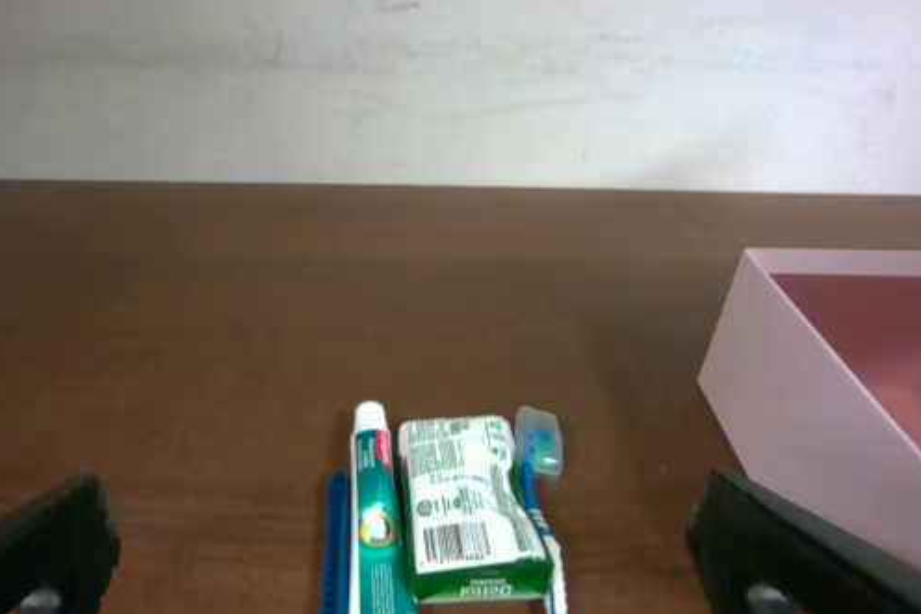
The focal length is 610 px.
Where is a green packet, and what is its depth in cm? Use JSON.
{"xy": [478, 559], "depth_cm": 23.4}
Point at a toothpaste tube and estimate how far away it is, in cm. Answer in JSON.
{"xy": [372, 483], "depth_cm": 27.8}
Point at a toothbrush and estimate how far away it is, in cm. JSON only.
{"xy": [557, 596], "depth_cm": 24.2}
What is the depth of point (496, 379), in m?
0.373
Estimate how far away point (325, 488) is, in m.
0.302
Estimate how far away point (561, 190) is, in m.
0.620
